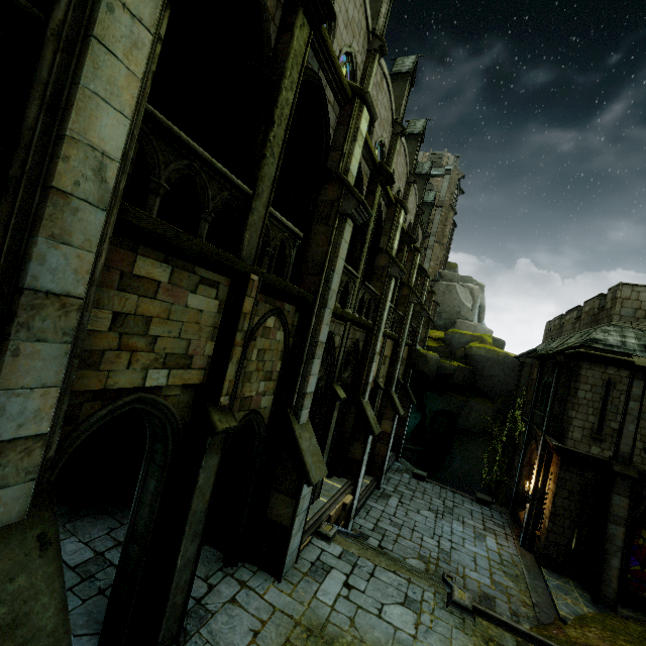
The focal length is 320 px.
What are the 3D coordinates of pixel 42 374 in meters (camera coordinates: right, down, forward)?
(-2.55, 0.47, 2.94)

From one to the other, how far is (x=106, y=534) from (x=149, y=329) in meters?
6.66

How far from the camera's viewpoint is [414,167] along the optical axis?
2703cm

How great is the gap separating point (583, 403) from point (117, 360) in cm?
1730

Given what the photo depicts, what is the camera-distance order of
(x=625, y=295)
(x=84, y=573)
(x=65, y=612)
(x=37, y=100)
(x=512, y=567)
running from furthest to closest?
(x=625, y=295)
(x=512, y=567)
(x=84, y=573)
(x=65, y=612)
(x=37, y=100)

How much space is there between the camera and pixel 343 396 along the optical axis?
11055 mm

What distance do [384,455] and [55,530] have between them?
1748 centimetres

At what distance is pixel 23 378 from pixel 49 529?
1576 mm

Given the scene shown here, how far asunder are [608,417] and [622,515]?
12.1 ft

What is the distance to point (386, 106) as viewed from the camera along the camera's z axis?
19172mm

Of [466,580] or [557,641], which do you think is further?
[466,580]

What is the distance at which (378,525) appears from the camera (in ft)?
48.5

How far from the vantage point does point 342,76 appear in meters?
7.86

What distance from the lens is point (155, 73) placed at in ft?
22.0

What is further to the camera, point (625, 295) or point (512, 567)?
point (625, 295)

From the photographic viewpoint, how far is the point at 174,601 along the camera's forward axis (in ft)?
17.7

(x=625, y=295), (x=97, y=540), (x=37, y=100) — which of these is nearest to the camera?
(x=37, y=100)

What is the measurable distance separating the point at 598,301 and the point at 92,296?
22.3 m

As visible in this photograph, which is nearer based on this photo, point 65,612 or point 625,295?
point 65,612

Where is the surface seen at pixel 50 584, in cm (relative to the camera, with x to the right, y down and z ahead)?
(-252, 242, 299)

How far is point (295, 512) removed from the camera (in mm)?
7559

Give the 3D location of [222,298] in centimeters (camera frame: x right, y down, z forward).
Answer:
(-171, -42, 551)

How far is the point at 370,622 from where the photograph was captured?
7.04m
